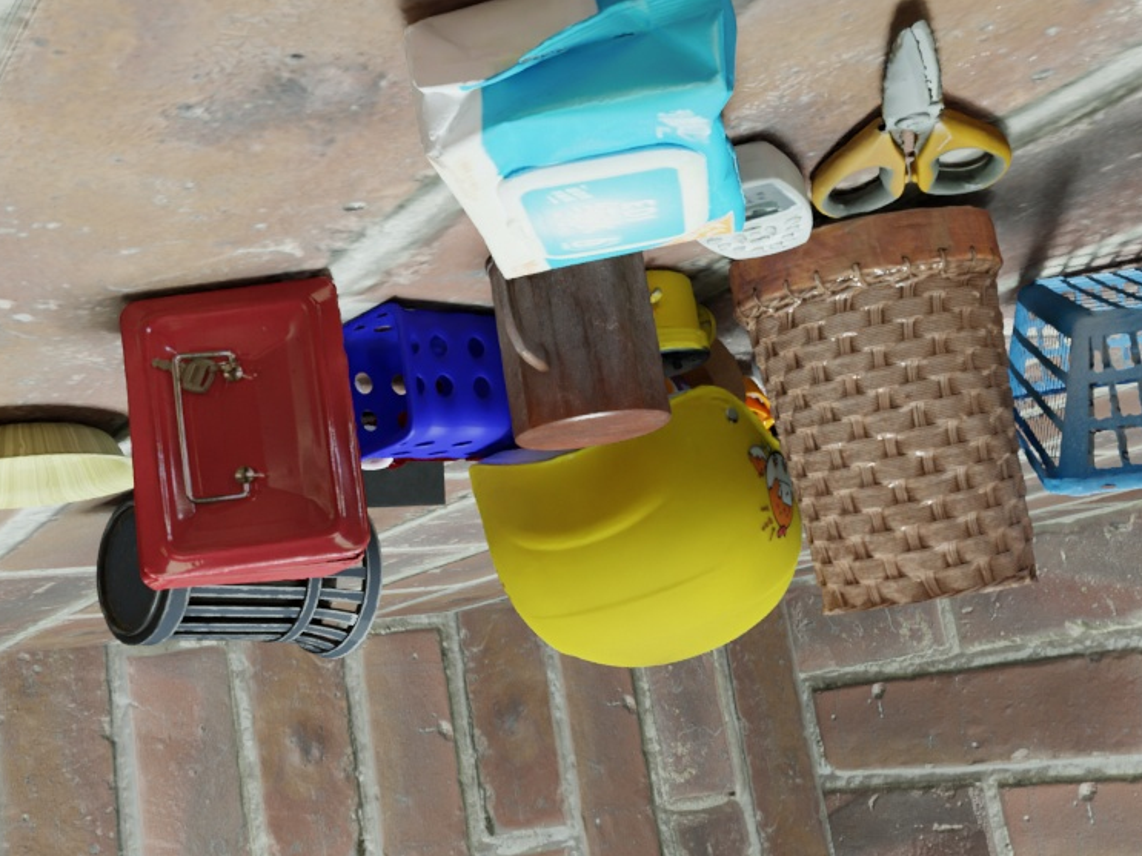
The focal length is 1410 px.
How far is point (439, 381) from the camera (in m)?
0.839
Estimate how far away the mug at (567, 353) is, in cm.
76.9
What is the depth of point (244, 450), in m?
0.739
